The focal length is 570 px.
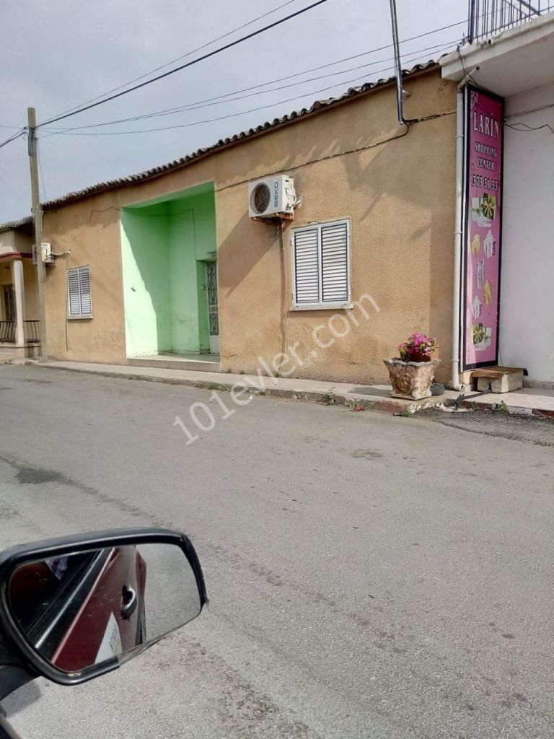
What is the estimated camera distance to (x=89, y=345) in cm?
1705

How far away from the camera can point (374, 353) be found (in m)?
9.73

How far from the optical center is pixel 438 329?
8.85 metres

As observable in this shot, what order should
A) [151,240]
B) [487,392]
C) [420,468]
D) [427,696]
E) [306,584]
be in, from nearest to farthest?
1. [427,696]
2. [306,584]
3. [420,468]
4. [487,392]
5. [151,240]

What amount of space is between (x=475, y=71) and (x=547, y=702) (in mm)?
8070

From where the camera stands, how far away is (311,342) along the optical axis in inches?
425

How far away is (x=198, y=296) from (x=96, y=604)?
14.3m

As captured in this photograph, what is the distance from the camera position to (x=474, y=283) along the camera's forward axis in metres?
8.63

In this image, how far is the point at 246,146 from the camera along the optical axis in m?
11.7

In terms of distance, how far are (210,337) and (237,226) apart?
4219 mm

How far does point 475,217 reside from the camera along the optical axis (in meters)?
8.55

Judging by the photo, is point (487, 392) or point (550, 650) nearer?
point (550, 650)

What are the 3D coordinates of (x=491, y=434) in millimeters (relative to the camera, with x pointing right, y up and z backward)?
(2513, -756, -6688)

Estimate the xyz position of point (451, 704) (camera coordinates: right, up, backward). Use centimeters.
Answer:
(68, -131, -223)

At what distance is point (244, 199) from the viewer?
467 inches

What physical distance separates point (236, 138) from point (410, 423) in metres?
7.22

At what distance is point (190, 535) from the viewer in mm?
3988

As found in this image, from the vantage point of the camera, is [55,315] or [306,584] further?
[55,315]

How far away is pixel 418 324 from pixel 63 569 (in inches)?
323

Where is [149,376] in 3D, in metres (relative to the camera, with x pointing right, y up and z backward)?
(-2.88, -0.15, -12.90)

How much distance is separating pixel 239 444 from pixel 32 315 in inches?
722

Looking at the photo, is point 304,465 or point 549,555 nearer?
point 549,555

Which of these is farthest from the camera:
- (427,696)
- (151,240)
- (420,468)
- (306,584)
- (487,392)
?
(151,240)
